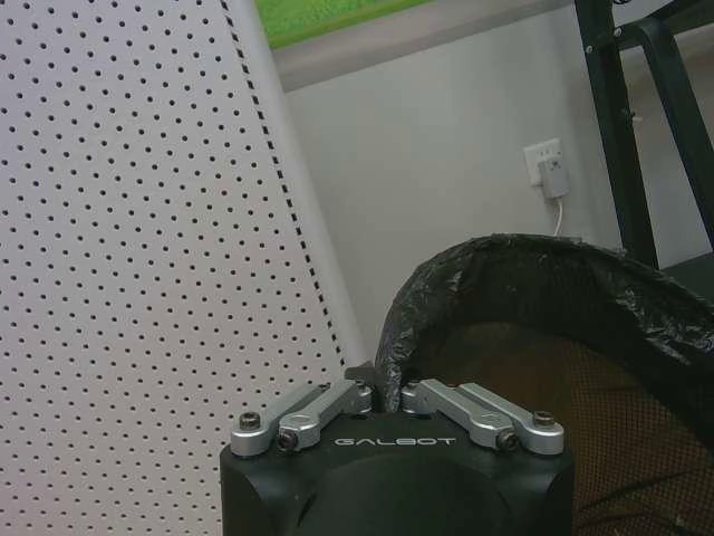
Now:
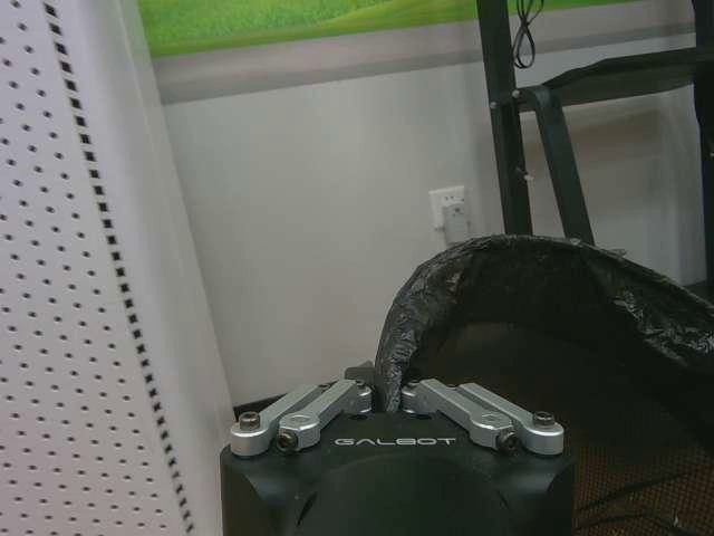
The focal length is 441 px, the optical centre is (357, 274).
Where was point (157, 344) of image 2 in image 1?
[336, 305]
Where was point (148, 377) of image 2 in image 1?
[331, 335]
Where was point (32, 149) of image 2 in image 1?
[225, 143]
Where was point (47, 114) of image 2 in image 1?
[234, 111]
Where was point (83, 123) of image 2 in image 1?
[260, 115]
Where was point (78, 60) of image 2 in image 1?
[252, 60]
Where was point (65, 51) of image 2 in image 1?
[242, 54]
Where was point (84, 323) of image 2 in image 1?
[277, 291]
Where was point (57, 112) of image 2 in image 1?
[243, 108]
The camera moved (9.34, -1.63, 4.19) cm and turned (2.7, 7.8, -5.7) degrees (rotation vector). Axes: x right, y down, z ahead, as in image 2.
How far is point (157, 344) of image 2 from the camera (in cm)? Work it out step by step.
In image 1: (336, 305)
Lens distortion: small
Corrected for the turn = (336, 305) rotated by (-2.7, -7.8, 5.7) degrees = (271, 321)
Disparity in x = 271 − 157 = 114 px
Pixels from centre = 271 − 357 = -86 px
Depth = (focal length × move right − pixels from centre × move ahead) / disparity = (441 × 9.34 − (-86) × 4.19) / 114 = (4118.94 − (-360.34)) / 114 = 4479.28 / 114 = 39.3 cm
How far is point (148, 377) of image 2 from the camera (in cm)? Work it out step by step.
In image 1: (331, 335)
Lens distortion: small
Corrected for the turn = (331, 335) rotated by (-2.7, -7.8, 5.7) degrees = (262, 352)
Disparity in x = 262 − 148 = 114 px
Pixels from centre = 262 − 357 = -95 px
Depth = (focal length × move right − pixels from centre × move ahead) / disparity = (441 × 9.34 − (-95) × 4.19) / 114 = (4118.94 − (-398.05)) / 114 = 4516.99 / 114 = 39.6 cm
